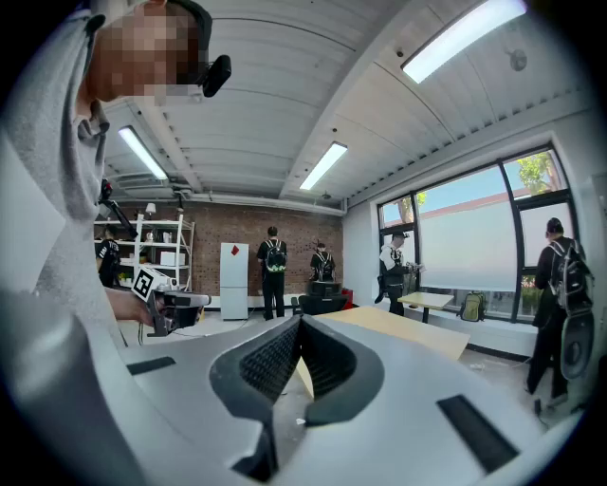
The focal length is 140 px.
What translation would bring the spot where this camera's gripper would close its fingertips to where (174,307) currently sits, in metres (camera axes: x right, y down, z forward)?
(-0.280, 0.083, 0.138)

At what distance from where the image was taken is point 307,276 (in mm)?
3664

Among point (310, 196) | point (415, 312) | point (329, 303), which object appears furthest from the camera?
point (310, 196)

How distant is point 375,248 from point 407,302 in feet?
5.691

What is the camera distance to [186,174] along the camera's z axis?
2.077m

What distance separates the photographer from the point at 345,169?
2.425 m

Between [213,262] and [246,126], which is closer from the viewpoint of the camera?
[246,126]

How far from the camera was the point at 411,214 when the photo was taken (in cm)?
246.4

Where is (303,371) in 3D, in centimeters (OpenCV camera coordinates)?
(0.6, 55.4, 51.7)

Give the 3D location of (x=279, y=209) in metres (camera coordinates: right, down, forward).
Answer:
(-0.596, -0.955, 3.554)

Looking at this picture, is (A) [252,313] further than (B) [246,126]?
Yes

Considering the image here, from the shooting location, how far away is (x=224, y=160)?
83.88 inches

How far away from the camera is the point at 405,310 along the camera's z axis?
6.982ft

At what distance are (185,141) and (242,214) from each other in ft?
6.365

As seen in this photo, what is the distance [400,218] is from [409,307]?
180.3cm

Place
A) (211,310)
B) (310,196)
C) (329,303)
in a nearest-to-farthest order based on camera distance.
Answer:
(329,303) → (211,310) → (310,196)

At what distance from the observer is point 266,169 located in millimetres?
2480

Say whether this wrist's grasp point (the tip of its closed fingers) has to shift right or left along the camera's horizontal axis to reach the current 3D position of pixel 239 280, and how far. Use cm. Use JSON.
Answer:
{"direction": "left", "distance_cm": 119.0}

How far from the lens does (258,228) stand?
3339 mm

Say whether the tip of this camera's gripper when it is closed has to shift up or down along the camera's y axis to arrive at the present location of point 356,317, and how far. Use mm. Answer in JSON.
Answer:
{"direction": "down", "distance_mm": 567}

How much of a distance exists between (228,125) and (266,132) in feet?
1.687

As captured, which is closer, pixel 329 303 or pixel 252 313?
pixel 329 303

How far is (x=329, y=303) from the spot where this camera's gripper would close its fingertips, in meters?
1.354

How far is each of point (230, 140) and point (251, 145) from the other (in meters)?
0.321

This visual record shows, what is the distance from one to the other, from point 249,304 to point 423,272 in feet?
12.132

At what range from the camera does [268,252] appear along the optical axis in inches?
94.96

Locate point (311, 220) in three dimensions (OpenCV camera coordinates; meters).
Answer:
(0.240, -0.706, 3.831)
